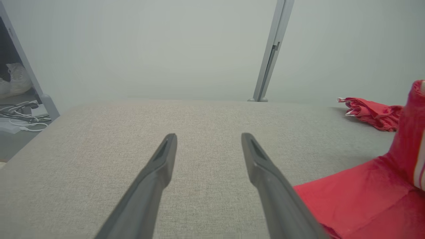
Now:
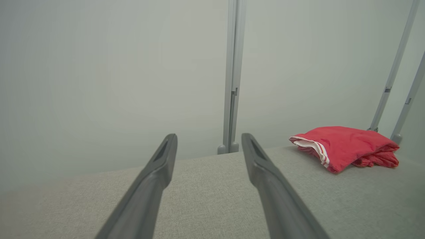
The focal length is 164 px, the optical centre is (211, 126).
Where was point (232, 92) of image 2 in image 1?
[273, 46]
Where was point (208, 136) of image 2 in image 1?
[241, 88]
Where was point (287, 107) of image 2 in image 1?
[325, 70]
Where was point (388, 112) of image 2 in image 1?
out of view
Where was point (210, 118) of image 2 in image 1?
[246, 70]
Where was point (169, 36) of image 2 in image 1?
out of view
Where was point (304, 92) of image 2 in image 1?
[348, 57]
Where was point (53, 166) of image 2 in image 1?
[109, 93]
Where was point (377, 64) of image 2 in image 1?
out of view
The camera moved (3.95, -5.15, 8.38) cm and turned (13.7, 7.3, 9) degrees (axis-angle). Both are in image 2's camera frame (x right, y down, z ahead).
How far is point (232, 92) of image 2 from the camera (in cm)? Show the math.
In image 1: (273, 46)
Lens distortion: small
Without the rotation = (273, 46) rotated by (-13.7, -7.3, -9) degrees = (237, 86)
Disparity in y = 86 − 92 = -6 px, too small to triangulate
Estimated depth ≈ 69.5 cm
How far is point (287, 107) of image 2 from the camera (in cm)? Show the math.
In image 1: (325, 70)
Lens distortion: small
Without the rotation = (325, 70) rotated by (-13.7, -7.3, -9) degrees = (285, 100)
Disparity in y = 100 − 107 = -7 px, too small to triangulate
Estimated depth ≈ 80.1 cm
